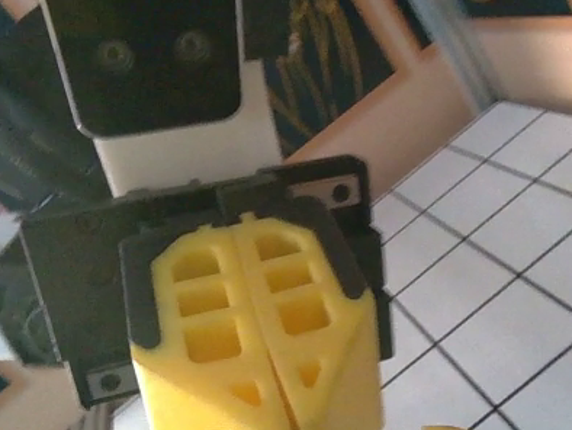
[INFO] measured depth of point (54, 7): 12.5 cm
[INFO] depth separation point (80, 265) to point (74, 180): 6.9 cm
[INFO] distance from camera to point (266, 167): 16.9 cm
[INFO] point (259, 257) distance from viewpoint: 13.5 cm
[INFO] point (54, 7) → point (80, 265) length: 6.4 cm
